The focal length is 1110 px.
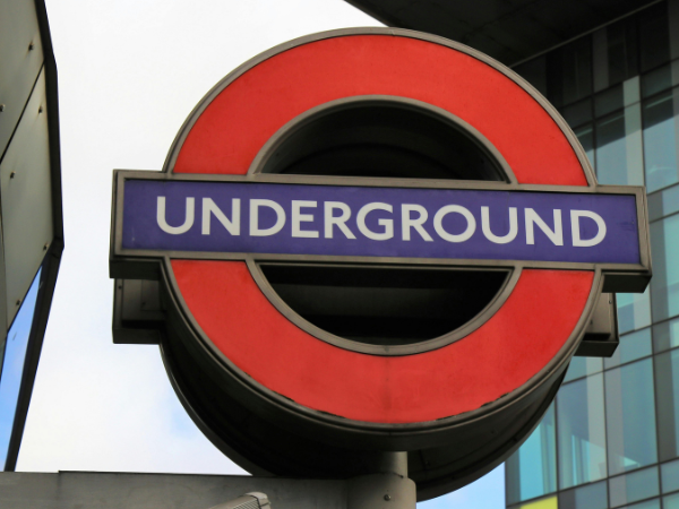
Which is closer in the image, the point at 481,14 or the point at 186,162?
the point at 186,162

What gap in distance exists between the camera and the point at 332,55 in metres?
4.98

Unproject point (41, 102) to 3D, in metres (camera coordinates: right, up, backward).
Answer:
(-1.67, 0.85, -6.25)

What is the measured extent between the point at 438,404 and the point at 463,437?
0.17 m

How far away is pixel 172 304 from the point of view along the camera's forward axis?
4251mm

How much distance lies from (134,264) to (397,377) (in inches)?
43.8

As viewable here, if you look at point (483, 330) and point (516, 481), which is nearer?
point (483, 330)

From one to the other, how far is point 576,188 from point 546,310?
24.1 inches

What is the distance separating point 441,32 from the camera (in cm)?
2879

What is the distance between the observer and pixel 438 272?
4.45m

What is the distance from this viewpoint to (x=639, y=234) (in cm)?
452

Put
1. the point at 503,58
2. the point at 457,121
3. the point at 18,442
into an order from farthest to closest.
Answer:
1. the point at 503,58
2. the point at 18,442
3. the point at 457,121

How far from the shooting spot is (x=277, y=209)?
4517 millimetres

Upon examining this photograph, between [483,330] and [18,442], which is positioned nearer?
[483,330]

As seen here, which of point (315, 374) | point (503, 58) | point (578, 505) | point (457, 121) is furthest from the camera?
point (503, 58)

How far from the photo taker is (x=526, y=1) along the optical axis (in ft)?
91.3

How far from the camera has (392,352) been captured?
4.18 metres

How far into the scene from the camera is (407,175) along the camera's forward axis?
568cm

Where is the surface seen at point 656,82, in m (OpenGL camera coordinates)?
(8.10, 4.40, -28.02)

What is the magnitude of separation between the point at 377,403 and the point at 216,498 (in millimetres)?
755

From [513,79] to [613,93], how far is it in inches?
989

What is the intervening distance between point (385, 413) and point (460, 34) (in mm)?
25627

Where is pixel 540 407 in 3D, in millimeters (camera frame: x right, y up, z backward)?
(921, -703, -5053)
